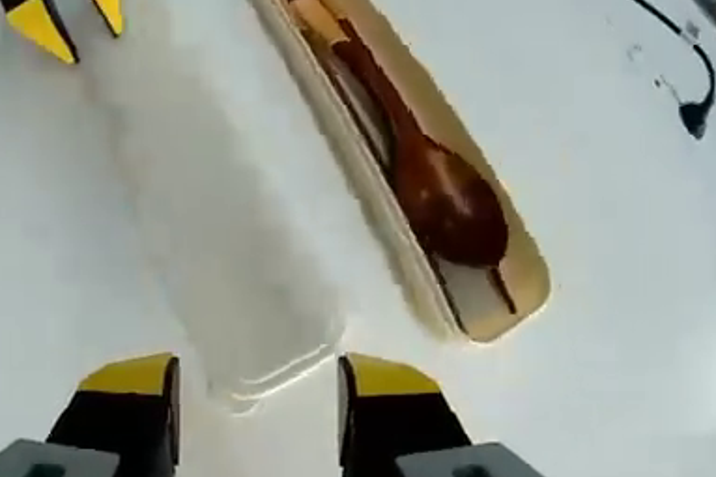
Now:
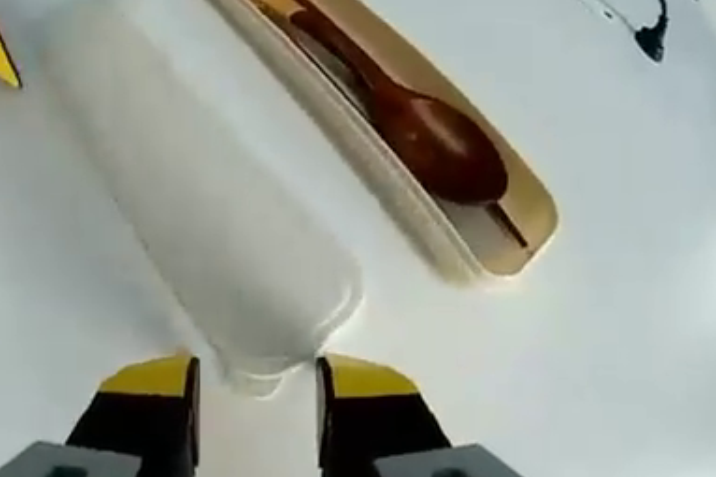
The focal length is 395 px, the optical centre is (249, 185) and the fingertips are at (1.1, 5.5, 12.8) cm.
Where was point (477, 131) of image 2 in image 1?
[488, 193]
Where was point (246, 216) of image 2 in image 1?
[250, 238]
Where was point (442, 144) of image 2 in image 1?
[449, 201]
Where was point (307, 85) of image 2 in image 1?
[333, 119]
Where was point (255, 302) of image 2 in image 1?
[244, 321]
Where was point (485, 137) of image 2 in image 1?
[494, 199]
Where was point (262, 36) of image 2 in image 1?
[299, 61]
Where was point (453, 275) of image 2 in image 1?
[435, 329]
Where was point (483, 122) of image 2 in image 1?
[496, 184]
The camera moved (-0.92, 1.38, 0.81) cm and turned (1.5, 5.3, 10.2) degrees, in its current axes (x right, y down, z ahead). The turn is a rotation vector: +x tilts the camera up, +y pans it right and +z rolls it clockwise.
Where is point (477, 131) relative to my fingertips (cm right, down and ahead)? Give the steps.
Match in image 1: (488, 193)
Lens distortion: large, but it mostly cancels out here
Corrected for the turn = (488, 193) rotated by (-1.5, -5.3, -10.2) degrees = (439, 165)
Parallax in x = 439 - 477 = -38 px
Pixels from centre = 439 - 249 = 190 px
Depth = (focal length * move right - pixels from centre * move ahead) / parallax = (395 * (-0.92) - 190 * 0.81) / (-38) = (-363.4 - 153.9) / (-38) = -517.3 / (-38) = 13.6 cm
Right of the camera ~ 9.0 cm
Down from the camera ~ -2.1 cm
From the fingertips = (right, down, depth) - fingertips = (9.0, -2.1, 13.6) - (1.1, 5.5, 12.8) = (7.9, -7.6, 0.8) cm
Is that point where the fingertips would close? no
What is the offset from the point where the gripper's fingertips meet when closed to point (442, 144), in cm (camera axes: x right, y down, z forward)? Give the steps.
Match in image 1: (449, 201)
Lens distortion: large, but it mostly cancels out here
Corrected for the turn = (449, 201) rotated by (-1.5, -5.3, -10.2) degrees = (406, 179)
Parallax in x = 406 - 442 = -36 px
Pixels from centre = 406 - 249 = 157 px
Depth = (focal length * move right - pixels from centre * move ahead) / parallax = (395 * (-0.92) - 157 * 0.81) / (-36) = (-363.4 - 127.17) / (-36) = -490.57 / (-36) = 13.6 cm
Right of the camera ~ 7.3 cm
Down from the camera ~ -1.5 cm
From the fingertips = (right, down, depth) - fingertips = (7.3, -1.5, 13.6) - (1.1, 5.5, 12.8) = (6.2, -7.0, 0.8) cm
Is that point where the fingertips would close? no
